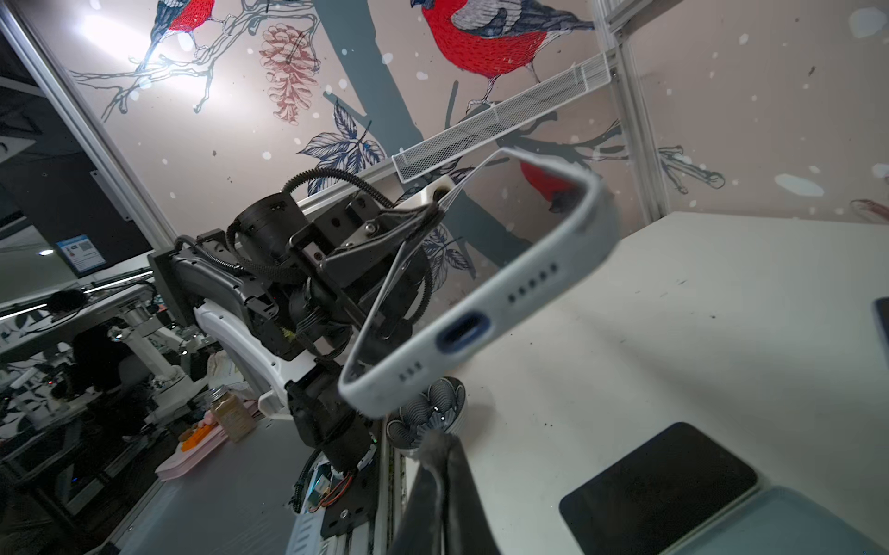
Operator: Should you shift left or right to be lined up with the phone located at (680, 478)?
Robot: right
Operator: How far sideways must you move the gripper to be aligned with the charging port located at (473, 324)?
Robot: right by 0.7 centimetres
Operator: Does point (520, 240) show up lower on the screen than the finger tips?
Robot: no
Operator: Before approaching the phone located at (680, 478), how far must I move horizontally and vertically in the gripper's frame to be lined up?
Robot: right by 20.2 centimetres / down by 17.6 centimetres
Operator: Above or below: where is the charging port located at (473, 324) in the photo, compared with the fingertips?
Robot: above
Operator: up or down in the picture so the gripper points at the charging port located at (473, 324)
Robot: up
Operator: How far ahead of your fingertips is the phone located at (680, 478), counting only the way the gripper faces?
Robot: 9.7 centimetres
